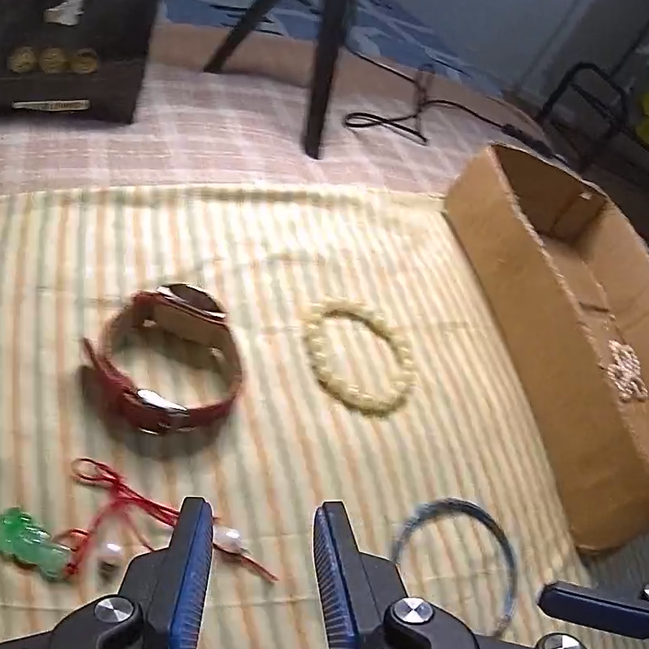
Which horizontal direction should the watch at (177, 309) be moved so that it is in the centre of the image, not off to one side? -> right
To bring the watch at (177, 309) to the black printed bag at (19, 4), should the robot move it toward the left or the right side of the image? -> left
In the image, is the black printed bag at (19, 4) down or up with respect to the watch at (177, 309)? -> up
